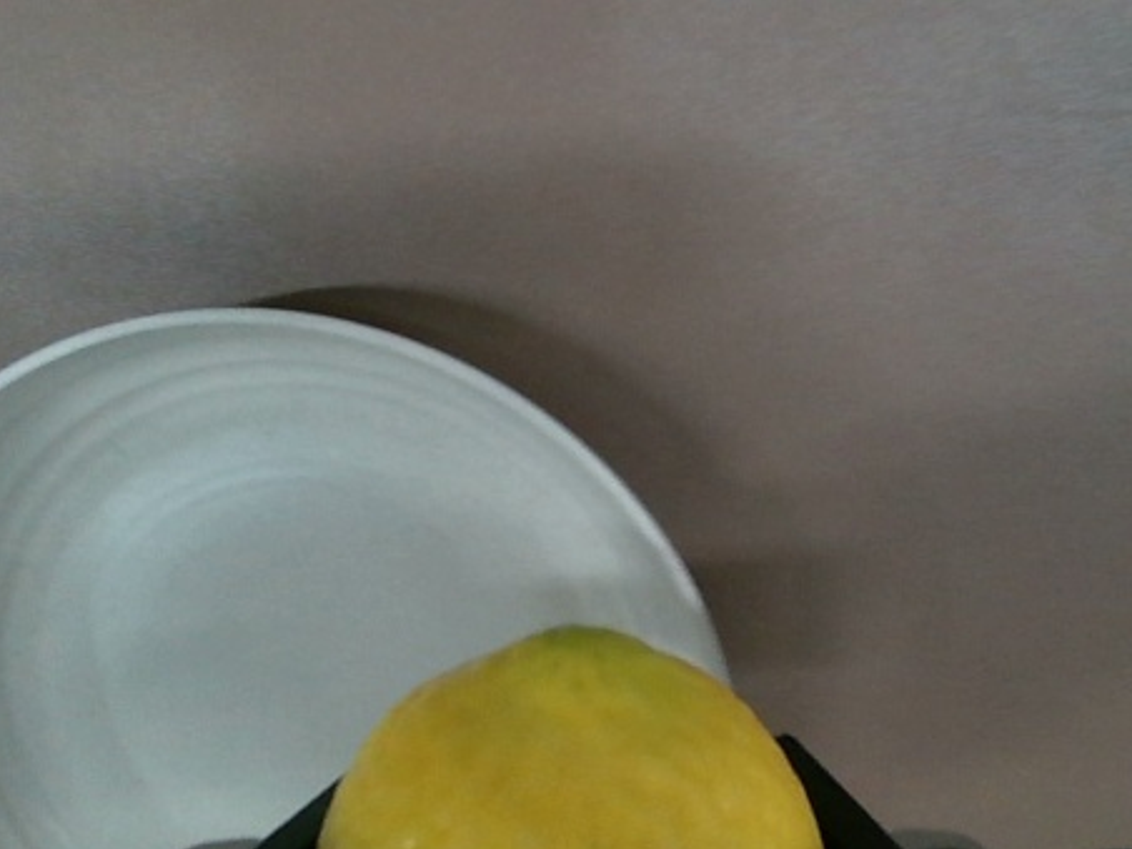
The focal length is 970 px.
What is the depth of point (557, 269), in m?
0.200
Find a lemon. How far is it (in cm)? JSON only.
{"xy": [569, 817], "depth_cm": 9.7}
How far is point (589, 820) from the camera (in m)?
0.096
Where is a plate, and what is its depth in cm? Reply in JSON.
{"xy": [176, 554], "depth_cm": 21.0}
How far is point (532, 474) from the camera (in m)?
0.198
